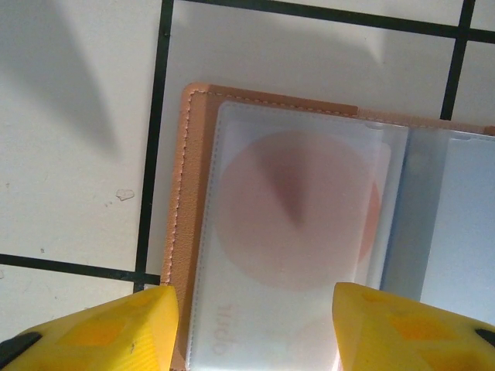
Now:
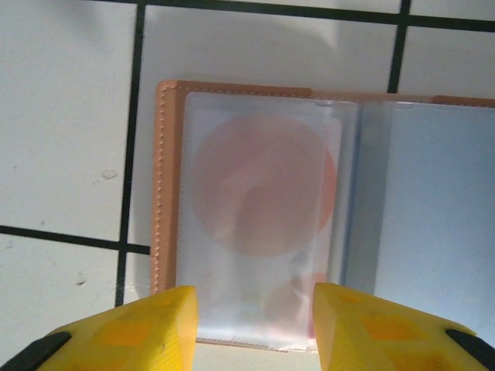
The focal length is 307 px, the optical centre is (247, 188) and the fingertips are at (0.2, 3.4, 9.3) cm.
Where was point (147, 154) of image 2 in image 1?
[168, 169]
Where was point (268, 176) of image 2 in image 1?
[305, 202]
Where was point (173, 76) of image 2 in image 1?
[204, 79]
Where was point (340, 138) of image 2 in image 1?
[387, 166]
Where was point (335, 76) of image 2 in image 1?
[382, 94]
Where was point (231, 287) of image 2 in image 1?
[255, 322]
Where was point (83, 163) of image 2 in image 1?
[94, 181]
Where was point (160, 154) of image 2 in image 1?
[181, 166]
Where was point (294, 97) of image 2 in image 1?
[337, 115]
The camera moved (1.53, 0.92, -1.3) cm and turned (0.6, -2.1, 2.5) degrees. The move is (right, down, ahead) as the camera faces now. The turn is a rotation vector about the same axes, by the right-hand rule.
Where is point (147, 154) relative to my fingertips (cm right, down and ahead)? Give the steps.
In image 1: (168, 169)
Lens distortion: small
With the camera's turn undone = (168, 169) rotated by (-0.6, 2.1, -2.5) degrees = (179, 176)
Disparity in x = 179 - 147 = 32 px
Pixels from centre = 179 - 247 = -68 px
Depth = (focal length × move right - pixels from centre × move ahead) / disparity = (307 × 1.53 - (-68) × (-1.3)) / 32 = (469.71 - 88.4) / 32 = 381.31 / 32 = 11.9 cm
Right of the camera = (x - centre x) × depth / focal length = (147 - 247) × 11.9 / 307 = -3.9 cm
Down from the camera = (y - centre y) × depth / focal length = (154 - 188) × 11.9 / 307 = -1.3 cm
Offset = (right, down, depth) - fingertips = (-3.9, -1.3, 11.9) - (0.2, 3.4, 9.3) = (-4.1, -4.7, 2.6) cm
Between the fingers? no
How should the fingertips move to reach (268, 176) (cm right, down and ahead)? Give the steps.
In image 1: (305, 202)
Lens distortion: small
With the camera's turn undone = (305, 202) rotated by (-0.6, 2.1, -2.5) degrees = (317, 203)
Disparity in x = 317 - 268 = 49 px
Pixels from centre = 317 - 247 = 70 px
Depth = (focal length × move right - pixels from centre × move ahead) / disparity = (307 × 1.53 - 70 × (-1.3)) / 49 = (469.71 - (-91)) / 49 = 560.71 / 49 = 11.4 cm
Right of the camera = (x - centre x) × depth / focal length = (268 - 247) × 11.4 / 307 = 0.8 cm
Down from the camera = (y - centre y) × depth / focal length = (176 - 188) × 11.4 / 307 = -0.4 cm
Offset = (right, down, depth) - fingertips = (0.8, -0.4, 11.4) - (0.2, 3.4, 9.3) = (0.6, -3.8, 2.1) cm
Between the fingers? no
